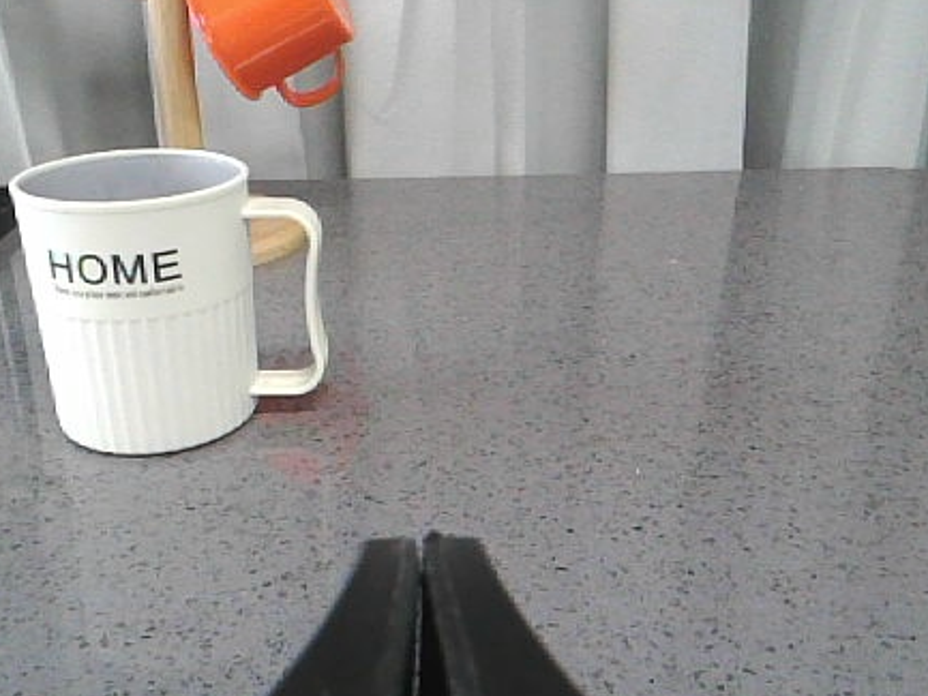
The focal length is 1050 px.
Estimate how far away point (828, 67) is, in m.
0.715
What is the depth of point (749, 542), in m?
0.331
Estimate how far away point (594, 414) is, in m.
0.413
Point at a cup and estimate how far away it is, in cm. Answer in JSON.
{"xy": [151, 298], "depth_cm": 36.2}
